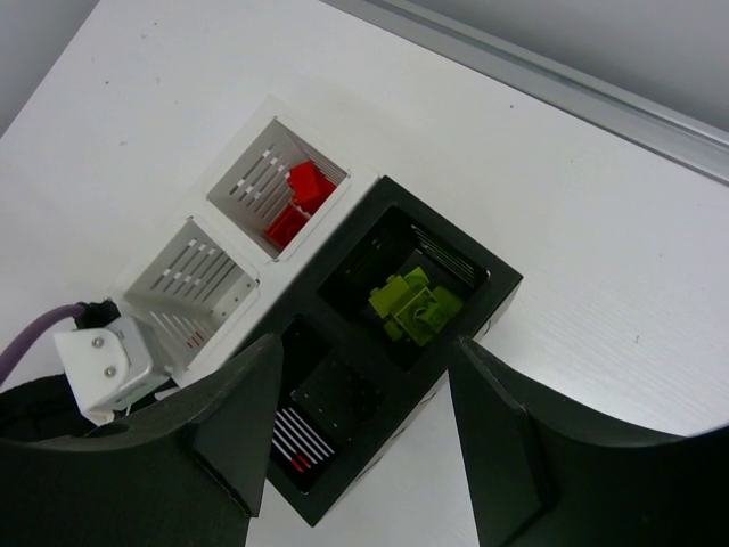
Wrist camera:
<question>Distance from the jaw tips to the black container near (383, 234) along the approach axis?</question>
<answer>About 14.0 cm.</answer>
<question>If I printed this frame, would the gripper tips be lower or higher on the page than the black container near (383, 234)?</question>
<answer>Lower.</answer>
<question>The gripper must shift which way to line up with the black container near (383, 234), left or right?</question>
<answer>Right.</answer>
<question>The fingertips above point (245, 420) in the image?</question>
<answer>Yes.</answer>
